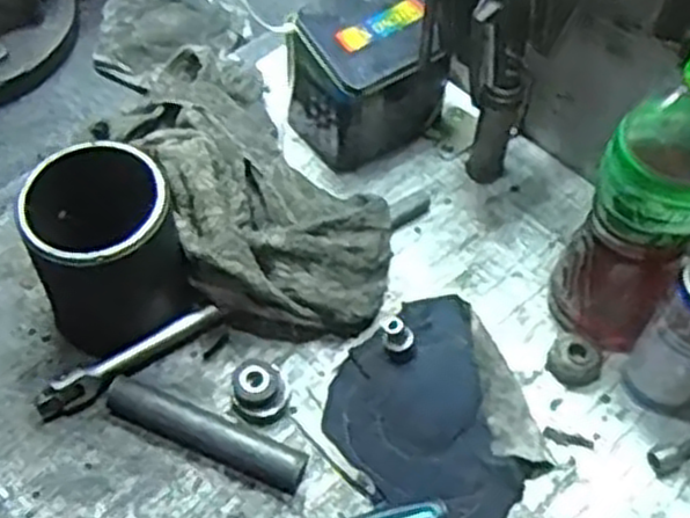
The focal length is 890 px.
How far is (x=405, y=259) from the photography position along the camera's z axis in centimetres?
76.7

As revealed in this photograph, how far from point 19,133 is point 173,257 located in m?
0.28

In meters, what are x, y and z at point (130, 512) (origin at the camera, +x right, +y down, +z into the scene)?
(-0.156, 0.184, 0.639)

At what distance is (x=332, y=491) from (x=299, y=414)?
0.06m

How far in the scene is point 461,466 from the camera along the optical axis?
2.153 feet

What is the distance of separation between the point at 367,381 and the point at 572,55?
12.37 inches

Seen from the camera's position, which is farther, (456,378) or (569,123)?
(569,123)

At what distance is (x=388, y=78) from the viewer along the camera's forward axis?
72.3 centimetres

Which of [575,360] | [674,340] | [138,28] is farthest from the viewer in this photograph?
[138,28]

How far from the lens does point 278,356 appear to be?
2.341ft

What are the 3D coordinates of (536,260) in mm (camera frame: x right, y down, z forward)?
(158, 0, 772)

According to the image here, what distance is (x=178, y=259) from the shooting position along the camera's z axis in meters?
0.72

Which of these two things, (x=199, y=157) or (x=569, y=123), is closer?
(x=199, y=157)

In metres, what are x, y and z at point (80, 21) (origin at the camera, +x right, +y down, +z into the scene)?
(-0.293, -0.264, 0.950)

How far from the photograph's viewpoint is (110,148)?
2.191 ft

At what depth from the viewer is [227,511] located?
2.104 ft

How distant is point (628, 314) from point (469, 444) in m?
0.15

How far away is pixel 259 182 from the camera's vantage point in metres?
0.74

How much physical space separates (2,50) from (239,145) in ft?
1.00

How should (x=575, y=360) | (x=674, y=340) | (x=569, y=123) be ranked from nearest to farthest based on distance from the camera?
(x=674, y=340) → (x=575, y=360) → (x=569, y=123)

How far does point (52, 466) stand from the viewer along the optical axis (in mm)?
653

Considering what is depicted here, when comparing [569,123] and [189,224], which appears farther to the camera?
[569,123]

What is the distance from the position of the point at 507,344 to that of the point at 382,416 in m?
0.12
